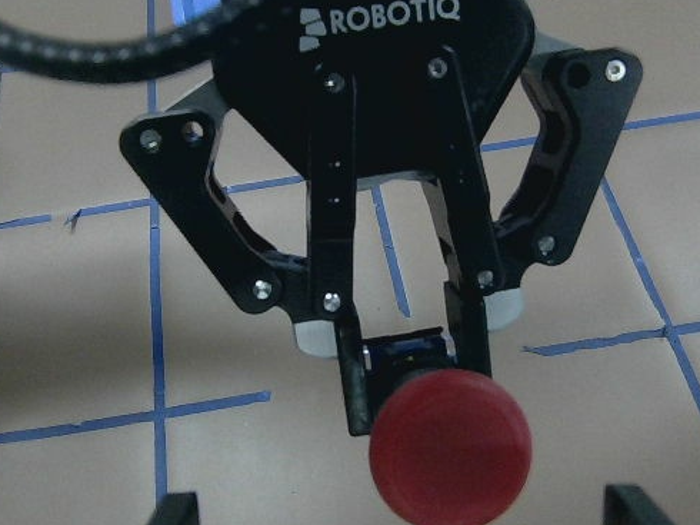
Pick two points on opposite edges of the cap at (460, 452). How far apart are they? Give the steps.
Actual size ≈ 4.0 cm
Opposite edges: (369, 452), (532, 452)
Apparent size = 532 − 369 = 163 px
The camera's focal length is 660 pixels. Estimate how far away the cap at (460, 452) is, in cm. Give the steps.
Distance from the camera = focal length × actual size / apparent size = 660 × 4.0 / 163 = 16.2 cm
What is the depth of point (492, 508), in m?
0.166
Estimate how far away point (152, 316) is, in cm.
65.1
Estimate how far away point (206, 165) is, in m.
0.177
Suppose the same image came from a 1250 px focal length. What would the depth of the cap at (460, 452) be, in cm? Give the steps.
Distance from the camera = focal length × actual size / apparent size = 1250 × 4.0 / 163 = 30.7 cm
